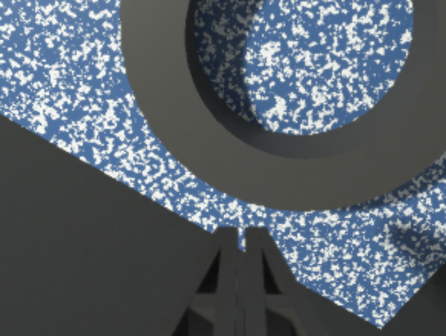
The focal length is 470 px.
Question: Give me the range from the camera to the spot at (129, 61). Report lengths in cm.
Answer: 14.4 cm or so.

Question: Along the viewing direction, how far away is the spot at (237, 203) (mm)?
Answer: Roughly 188 mm from the viewpoint.

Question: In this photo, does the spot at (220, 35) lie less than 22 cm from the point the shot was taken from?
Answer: yes

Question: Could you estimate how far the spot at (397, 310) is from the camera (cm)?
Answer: 20.4 cm.

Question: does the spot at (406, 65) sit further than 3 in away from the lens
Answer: yes

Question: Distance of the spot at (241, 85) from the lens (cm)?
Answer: Roughly 16.9 cm.

